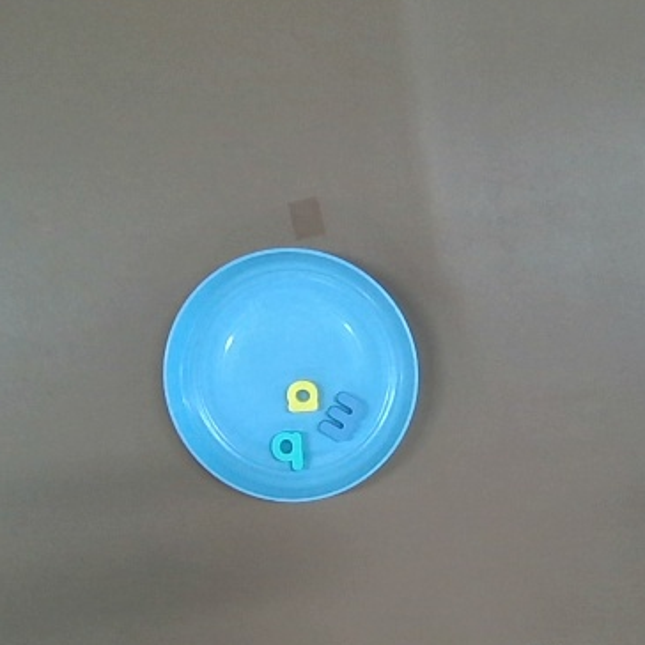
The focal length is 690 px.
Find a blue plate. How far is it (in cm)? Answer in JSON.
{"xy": [282, 318], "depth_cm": 54.6}
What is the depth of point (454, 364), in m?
0.56
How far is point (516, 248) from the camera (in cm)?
54.6
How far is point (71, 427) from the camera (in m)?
0.56
